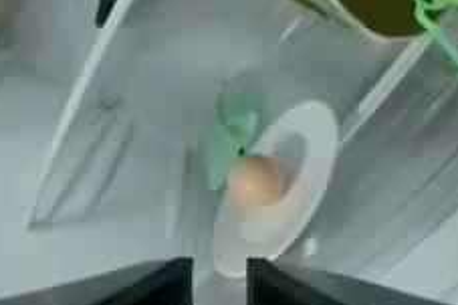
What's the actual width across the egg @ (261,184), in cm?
4.5

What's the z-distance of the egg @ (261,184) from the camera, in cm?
21.5

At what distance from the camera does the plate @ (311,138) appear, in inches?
8.7

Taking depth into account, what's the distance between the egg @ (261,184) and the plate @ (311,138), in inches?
2.0

